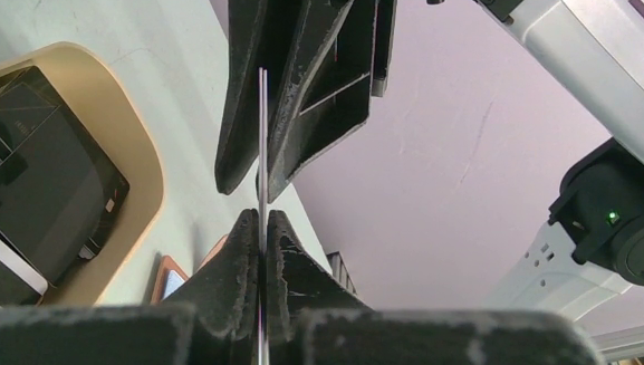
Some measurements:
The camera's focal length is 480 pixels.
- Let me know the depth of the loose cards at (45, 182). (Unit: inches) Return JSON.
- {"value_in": 8.2}
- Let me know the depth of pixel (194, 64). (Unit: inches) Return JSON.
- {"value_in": 19.5}
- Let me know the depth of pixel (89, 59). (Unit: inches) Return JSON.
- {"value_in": 9.5}
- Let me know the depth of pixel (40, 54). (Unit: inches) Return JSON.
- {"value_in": 8.3}
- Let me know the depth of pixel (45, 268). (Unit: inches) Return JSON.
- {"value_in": 7.6}
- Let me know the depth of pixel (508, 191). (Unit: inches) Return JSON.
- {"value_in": 30.5}
